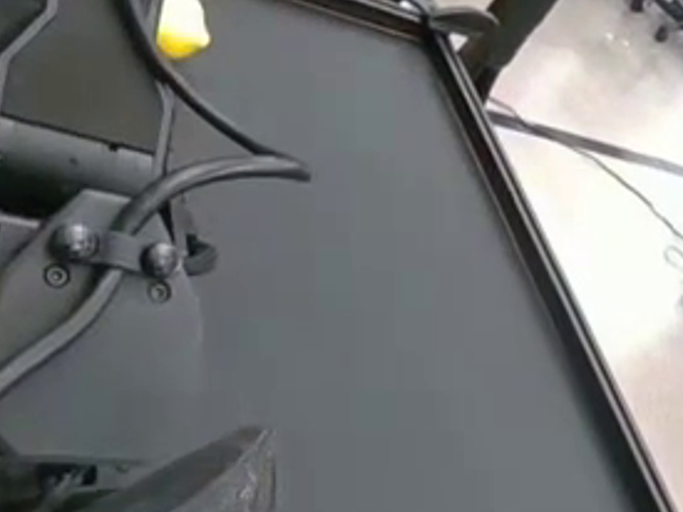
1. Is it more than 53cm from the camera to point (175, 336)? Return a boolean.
false
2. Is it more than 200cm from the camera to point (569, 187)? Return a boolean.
true
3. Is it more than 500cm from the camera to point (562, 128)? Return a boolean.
false
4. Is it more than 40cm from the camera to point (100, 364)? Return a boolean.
false
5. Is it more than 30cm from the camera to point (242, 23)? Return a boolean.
true
